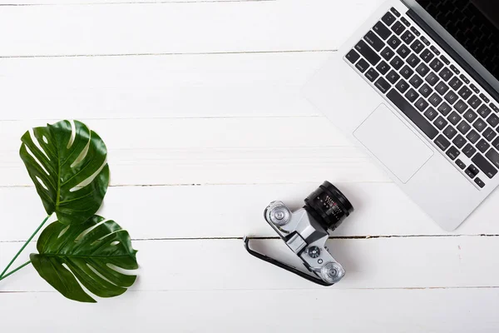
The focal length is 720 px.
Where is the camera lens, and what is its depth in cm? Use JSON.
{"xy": [328, 206], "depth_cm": 99.8}
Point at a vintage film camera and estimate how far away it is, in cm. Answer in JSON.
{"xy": [309, 232], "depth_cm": 99.9}
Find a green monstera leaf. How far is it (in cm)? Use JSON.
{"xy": [86, 258], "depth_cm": 103.7}
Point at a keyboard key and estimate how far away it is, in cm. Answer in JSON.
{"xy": [412, 114], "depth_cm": 101.4}
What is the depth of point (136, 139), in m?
1.062
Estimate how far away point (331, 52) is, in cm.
105.8
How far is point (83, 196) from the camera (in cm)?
104.0
